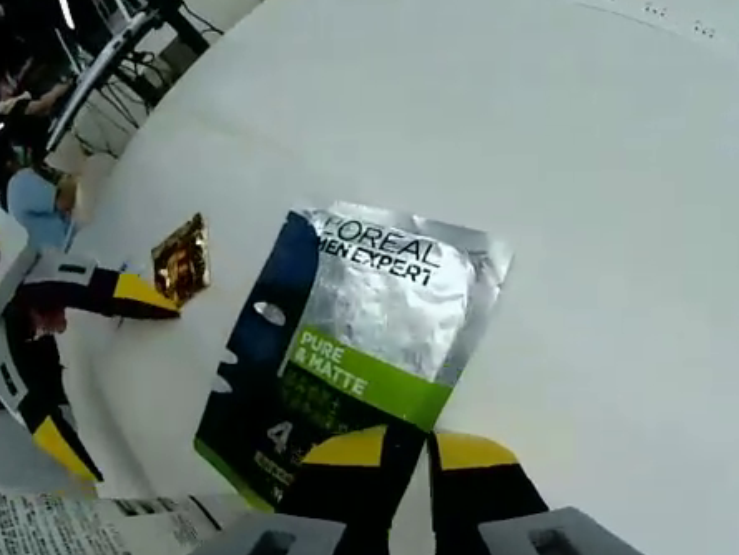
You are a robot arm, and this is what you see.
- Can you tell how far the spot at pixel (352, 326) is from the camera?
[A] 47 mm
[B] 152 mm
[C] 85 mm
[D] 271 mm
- B
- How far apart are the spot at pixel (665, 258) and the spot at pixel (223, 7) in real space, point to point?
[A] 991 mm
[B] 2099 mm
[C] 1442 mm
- B
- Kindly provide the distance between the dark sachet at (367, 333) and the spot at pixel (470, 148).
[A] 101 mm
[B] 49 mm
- A
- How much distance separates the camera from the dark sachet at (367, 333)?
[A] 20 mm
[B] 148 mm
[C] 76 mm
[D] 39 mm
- B
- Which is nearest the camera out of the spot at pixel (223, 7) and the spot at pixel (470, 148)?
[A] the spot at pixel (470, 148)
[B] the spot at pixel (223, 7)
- A
